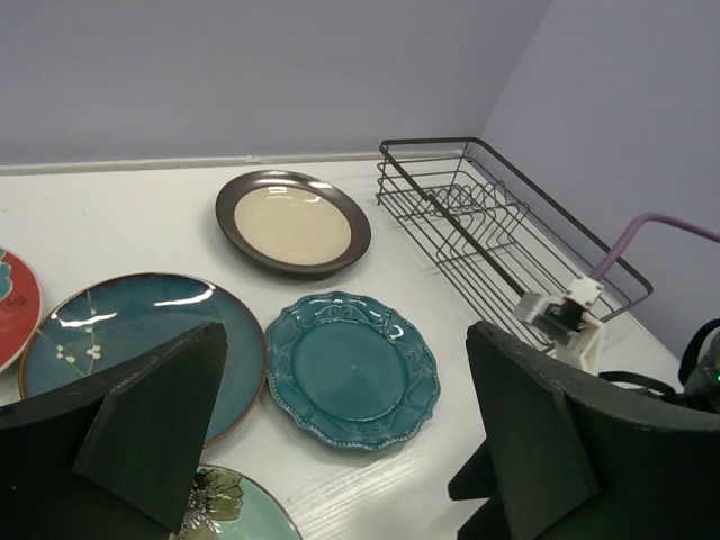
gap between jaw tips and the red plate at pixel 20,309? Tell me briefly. I'd put it at 41.6 centimetres.
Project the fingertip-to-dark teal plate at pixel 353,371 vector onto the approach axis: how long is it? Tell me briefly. Around 14.8 centimetres forward.
